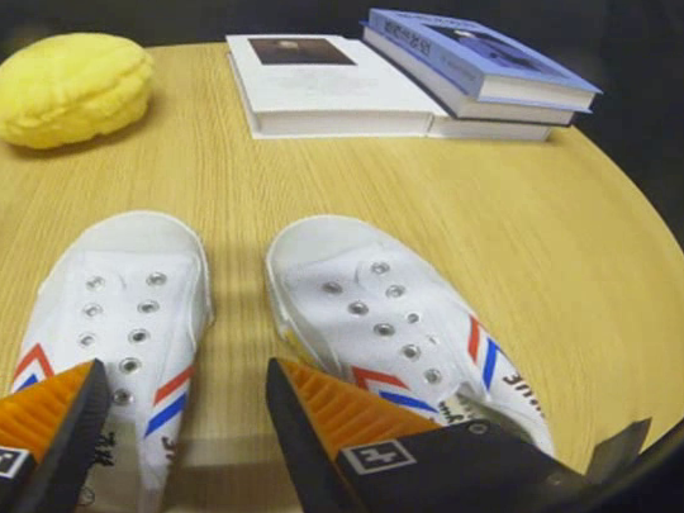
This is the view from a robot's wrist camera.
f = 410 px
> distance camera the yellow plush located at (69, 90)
It's roughly 22.7 centimetres from the lens.
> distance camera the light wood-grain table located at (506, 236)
It's roughly 30.2 centimetres from the lens.
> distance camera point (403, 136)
It's roughly 36.4 centimetres from the lens.
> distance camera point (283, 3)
It's roughly 56.9 centimetres from the lens.
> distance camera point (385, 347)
It's roughly 17.6 centimetres from the lens.
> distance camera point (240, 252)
It's roughly 24.5 centimetres from the lens.
